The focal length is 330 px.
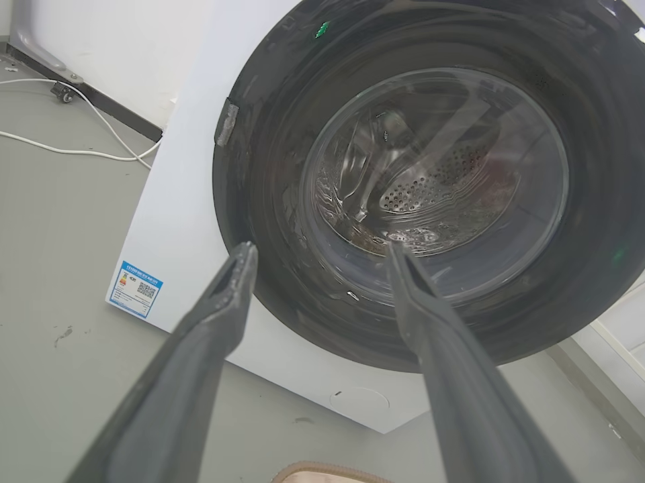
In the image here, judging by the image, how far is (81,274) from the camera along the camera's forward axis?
0.654 m

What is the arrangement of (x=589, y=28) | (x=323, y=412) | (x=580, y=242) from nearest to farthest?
1. (x=589, y=28)
2. (x=580, y=242)
3. (x=323, y=412)

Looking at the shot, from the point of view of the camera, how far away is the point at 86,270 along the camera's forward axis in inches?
26.23

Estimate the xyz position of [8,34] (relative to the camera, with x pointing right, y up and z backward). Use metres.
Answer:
(-0.935, 0.616, -0.922)

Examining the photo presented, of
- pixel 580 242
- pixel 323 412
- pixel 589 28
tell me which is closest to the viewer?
pixel 589 28

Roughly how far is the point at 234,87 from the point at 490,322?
437 millimetres

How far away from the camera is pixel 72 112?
99.1 cm

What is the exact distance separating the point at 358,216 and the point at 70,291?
0.557 meters

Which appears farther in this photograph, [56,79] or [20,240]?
[56,79]

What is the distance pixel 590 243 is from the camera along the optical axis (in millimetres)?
369

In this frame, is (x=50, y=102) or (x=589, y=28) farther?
(x=50, y=102)

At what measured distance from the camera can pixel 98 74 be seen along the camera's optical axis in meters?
1.004

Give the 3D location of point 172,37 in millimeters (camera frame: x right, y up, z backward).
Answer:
(-417, 568, -894)

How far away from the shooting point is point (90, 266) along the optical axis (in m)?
0.677

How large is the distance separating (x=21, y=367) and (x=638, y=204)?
2.776 ft

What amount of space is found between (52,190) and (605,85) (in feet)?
3.305

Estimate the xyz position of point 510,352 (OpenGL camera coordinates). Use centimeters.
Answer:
(26.1, -15.4, -45.1)

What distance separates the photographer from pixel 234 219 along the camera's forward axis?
1.385ft

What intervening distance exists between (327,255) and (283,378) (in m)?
0.325

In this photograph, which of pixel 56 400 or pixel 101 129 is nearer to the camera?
pixel 56 400

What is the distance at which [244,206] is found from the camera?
0.413 m

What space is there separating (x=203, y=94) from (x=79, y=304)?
1.600 feet

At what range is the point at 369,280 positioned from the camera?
49.6 centimetres
